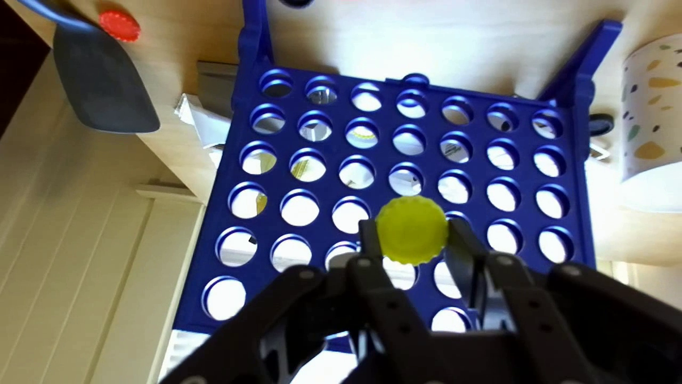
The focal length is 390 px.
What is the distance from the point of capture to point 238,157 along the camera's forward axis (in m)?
0.261

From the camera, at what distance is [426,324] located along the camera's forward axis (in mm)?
236

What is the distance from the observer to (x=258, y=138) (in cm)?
26.8

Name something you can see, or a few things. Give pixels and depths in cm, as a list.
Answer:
- upright blue rack [375,192]: 26.2 cm
- yellow disc [412,230]: 16.2 cm

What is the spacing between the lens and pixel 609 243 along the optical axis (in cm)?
70.8

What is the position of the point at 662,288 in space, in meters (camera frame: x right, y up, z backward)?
(0.629, -0.186, -0.775)

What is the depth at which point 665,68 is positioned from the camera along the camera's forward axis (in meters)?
0.286

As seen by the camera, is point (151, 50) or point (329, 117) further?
point (151, 50)

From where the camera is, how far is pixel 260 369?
85mm

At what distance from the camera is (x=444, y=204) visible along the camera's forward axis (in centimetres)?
26.4

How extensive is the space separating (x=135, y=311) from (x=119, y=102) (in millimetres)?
552

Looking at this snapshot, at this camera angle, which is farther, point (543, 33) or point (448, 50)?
point (448, 50)

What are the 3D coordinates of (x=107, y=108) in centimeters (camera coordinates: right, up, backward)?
(-24.3, 8.9, -40.2)

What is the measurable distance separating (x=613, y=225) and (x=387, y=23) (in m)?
0.540

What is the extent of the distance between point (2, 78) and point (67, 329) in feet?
2.331

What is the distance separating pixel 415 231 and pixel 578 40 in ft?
0.822

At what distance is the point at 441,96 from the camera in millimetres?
301

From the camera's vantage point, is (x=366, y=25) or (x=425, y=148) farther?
(x=366, y=25)
